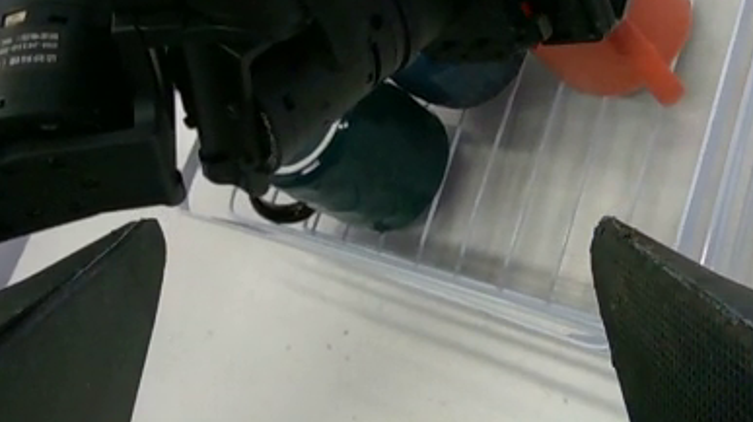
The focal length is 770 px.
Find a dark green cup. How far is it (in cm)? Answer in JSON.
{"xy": [372, 175], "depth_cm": 41.8}
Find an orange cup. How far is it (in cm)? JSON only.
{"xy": [631, 63], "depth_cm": 36.6}
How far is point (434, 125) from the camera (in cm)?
45.6
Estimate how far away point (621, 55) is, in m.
0.363
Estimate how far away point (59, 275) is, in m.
0.113
